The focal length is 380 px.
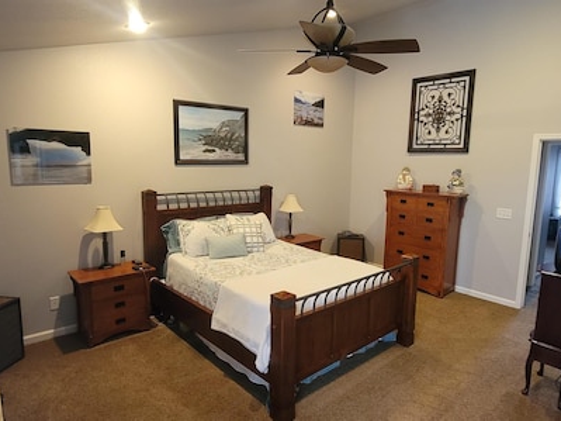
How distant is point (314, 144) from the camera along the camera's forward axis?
17.8 feet

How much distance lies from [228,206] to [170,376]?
6.92 ft

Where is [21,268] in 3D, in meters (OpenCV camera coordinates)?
(-2.27, 0.51, 3.39)

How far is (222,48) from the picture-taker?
14.3 ft

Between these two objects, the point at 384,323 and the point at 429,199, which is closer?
the point at 384,323

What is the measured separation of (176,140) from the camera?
13.6 ft

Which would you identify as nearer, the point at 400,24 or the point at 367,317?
the point at 367,317

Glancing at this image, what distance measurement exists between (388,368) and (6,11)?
3.55 metres

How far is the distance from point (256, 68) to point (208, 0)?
1780 millimetres

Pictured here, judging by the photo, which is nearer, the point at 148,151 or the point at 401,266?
the point at 401,266

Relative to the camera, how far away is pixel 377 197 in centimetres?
563

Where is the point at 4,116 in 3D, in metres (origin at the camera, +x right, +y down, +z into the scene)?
(-2.25, -0.77, 3.15)

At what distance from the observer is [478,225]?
458 cm

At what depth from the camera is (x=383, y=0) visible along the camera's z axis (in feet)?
15.0

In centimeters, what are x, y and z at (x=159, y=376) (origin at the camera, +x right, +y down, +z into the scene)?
(-94, 130, 297)

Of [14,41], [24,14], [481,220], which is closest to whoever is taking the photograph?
[24,14]

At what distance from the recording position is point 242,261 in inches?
145

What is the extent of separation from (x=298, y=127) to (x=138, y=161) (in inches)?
88.5

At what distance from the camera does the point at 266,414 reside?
255cm

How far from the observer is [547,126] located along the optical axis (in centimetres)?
391

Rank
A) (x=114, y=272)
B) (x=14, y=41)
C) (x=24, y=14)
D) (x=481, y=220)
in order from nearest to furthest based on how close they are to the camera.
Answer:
(x=24, y=14) < (x=14, y=41) < (x=114, y=272) < (x=481, y=220)

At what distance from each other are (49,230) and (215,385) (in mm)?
2060

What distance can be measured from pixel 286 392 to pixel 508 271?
329 cm
